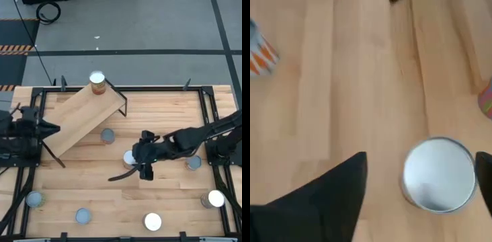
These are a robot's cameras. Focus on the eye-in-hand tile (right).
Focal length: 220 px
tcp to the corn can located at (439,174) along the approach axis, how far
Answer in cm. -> approx. 7 cm
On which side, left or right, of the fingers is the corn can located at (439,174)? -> right
